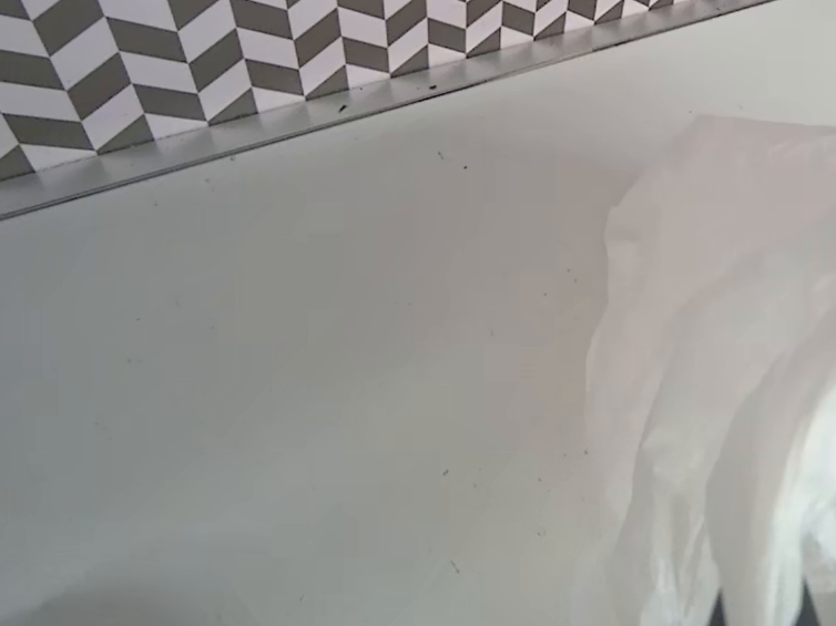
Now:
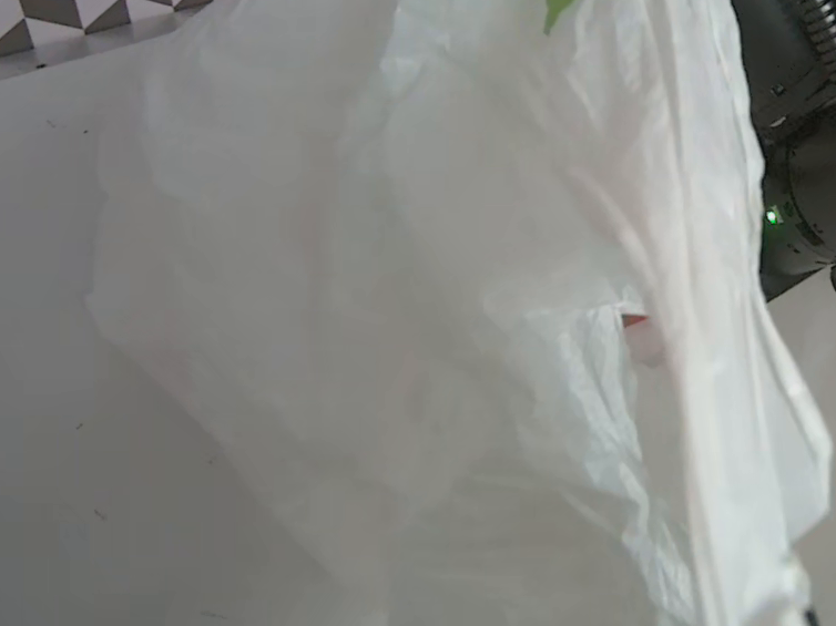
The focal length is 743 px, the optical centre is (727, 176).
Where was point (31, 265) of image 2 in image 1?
[407, 300]
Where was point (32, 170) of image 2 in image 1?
[413, 203]
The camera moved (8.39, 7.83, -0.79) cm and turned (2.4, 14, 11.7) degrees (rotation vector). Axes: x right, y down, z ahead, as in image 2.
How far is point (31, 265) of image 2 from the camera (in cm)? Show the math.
Match in image 1: (407, 300)
Lens distortion: small, but non-square pixels can throw off triangulation
Estimated depth ≈ 33.4 cm
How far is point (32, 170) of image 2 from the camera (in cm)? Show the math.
Match in image 1: (413, 203)
Lens distortion: small, but non-square pixels can throw off triangulation
Estimated depth ≈ 36.2 cm
